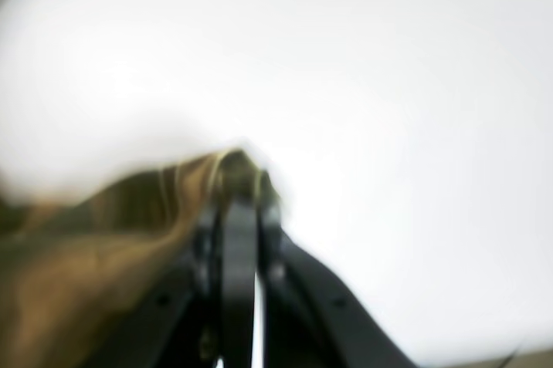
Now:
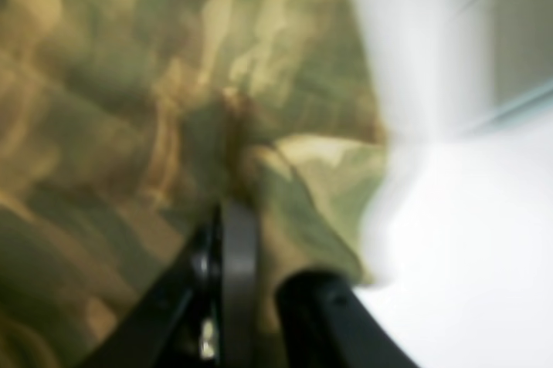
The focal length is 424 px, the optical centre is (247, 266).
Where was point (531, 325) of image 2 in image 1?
out of view
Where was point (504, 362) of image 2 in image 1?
out of view
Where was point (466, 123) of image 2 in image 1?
out of view
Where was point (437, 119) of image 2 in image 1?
out of view
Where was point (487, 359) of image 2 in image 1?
out of view
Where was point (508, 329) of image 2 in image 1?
out of view
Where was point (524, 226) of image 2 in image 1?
out of view
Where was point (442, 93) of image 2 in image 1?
out of view
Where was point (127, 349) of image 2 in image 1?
on the gripper
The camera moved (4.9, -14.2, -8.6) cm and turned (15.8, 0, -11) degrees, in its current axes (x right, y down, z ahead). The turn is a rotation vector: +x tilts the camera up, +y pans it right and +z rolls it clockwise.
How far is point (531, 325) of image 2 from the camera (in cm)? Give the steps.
Same point in image 1: out of view, so can't triangulate
Estimated depth ≈ 35.7 cm
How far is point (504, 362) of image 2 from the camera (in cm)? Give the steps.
Same point in image 1: out of view, so can't triangulate
Estimated depth ≈ 34.4 cm
